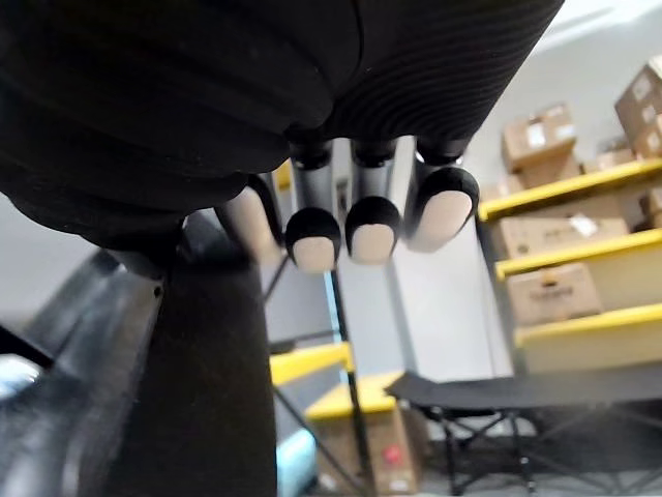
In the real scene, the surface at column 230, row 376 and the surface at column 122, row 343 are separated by 33 millimeters, point to point.
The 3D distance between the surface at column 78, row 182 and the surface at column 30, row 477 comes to 70 millimeters.
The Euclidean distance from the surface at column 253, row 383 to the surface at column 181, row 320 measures 25 millimeters.
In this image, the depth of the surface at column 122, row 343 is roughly 86 millimeters.
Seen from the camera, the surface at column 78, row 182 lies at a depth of 52 millimeters.
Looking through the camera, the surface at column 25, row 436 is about 81 millimeters away.
